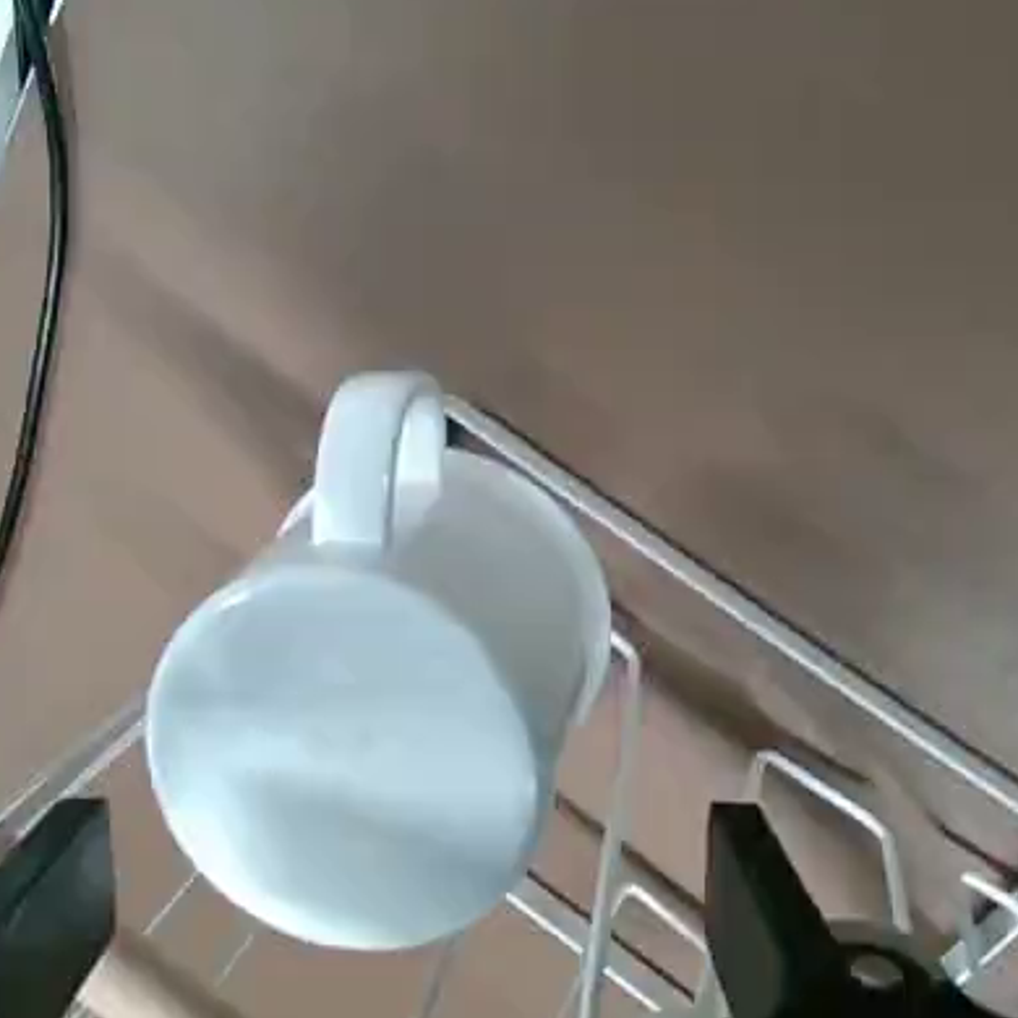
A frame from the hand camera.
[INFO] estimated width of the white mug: 0.058m
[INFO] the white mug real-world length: 0.097m
